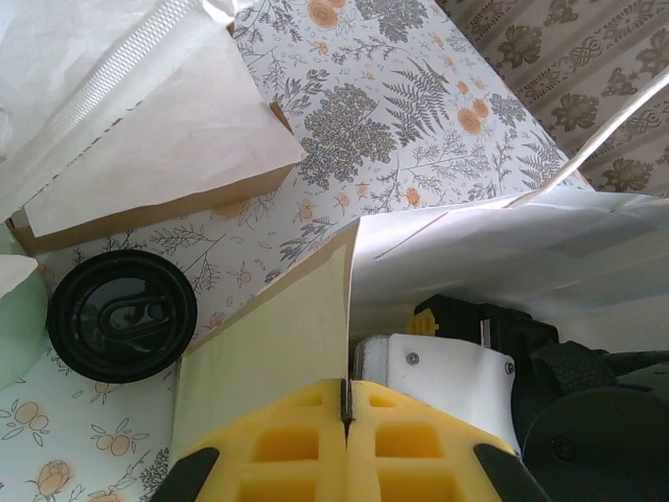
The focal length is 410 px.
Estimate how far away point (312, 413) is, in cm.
7.5
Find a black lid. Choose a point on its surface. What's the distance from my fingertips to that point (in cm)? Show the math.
Where the fingertips would meet: at (345, 400), depth ~ 9.4 cm
Black lid: at (121, 318), depth ~ 28.2 cm
Ahead = object depth - fingertip depth = 28.2 - 9.4 = 18.8 cm
Right of the fingertips ~ -15.2 cm
Down from the fingertips ~ 1.2 cm
Straight-line distance = sqrt(ahead**2 + right**2 + down**2) = sqrt(18.8**2 + (-15.2)**2 + 1.2**2) = 24.2 cm
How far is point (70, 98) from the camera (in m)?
0.08
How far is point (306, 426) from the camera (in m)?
0.07
